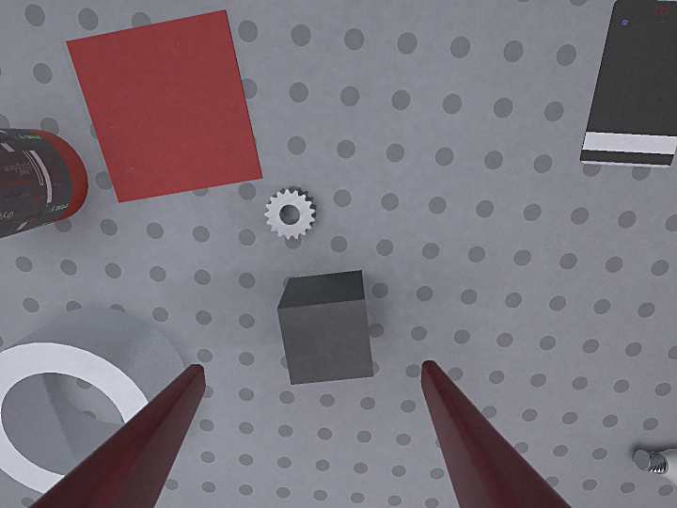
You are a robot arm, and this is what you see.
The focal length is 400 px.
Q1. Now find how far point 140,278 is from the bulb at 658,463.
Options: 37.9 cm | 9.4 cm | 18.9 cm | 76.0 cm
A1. 37.9 cm

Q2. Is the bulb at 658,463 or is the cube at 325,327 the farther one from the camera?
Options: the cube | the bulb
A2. the bulb

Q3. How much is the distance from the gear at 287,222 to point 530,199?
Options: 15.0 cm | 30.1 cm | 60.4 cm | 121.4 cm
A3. 15.0 cm

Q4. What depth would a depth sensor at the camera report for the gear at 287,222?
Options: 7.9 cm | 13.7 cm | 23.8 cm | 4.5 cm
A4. 23.8 cm

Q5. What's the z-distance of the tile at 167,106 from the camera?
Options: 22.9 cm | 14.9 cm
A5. 22.9 cm

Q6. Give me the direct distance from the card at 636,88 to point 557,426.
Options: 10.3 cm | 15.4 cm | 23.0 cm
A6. 23.0 cm

